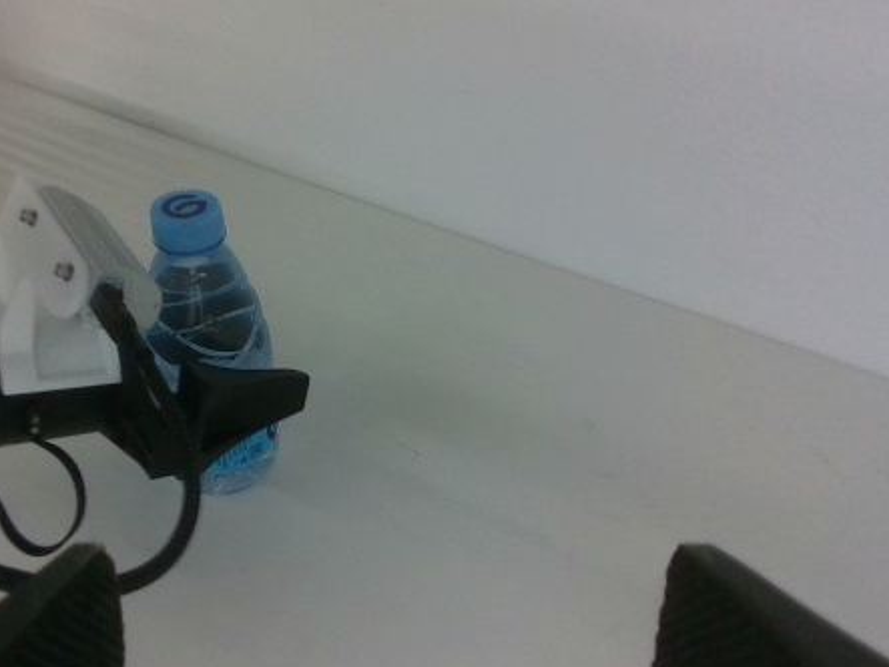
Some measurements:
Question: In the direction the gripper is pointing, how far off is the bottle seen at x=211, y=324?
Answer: 29.3 cm

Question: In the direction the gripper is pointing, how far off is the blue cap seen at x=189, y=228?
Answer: 28.2 cm

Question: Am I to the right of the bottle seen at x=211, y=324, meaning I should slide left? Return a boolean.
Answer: True

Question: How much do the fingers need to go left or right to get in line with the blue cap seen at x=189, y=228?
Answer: 7.5 cm left

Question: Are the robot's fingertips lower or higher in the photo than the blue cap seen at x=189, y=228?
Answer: Lower

